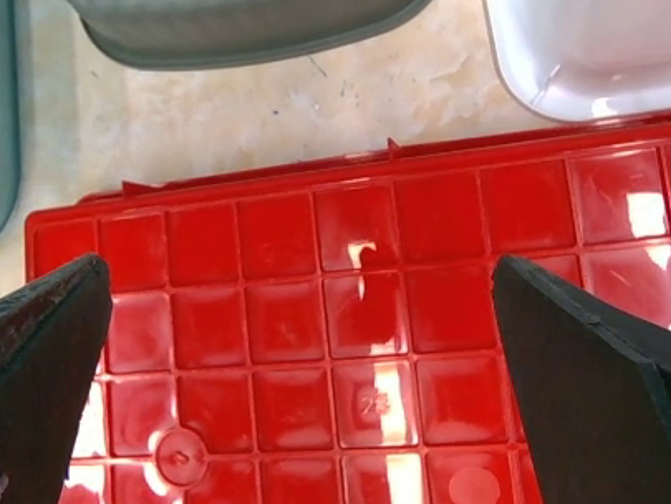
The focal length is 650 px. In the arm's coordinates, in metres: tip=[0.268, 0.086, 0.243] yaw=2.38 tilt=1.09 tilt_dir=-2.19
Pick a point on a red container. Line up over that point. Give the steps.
Red container: pixel (421, 327)
Going straight down, the gripper lands at: (395, 290)
Offset right in the image ≈ 0.012 m
Offset up in the image ≈ -0.017 m
Image right, in the arm's axes = (cos(yaw), sin(yaw)) = (cos(2.38), sin(2.38)) = (-0.724, 0.690)
Image up, in the arm's axes = (-sin(yaw), cos(yaw)) = (-0.690, -0.724)
Move = offset right × image right + offset up × image up = 0.012 × (-0.724, 0.690) + (-0.017) × (-0.690, -0.724) = (0.003, 0.021) m
Goal = tip + move = (0.268, 0.086) + (0.003, 0.021) = (0.271, 0.107) m
Length of the move = √(0.003² + 0.021²) = 0.021 m
Lined up to begin with (within 0.02 m)? 0.021 ≥ 0.02, so no
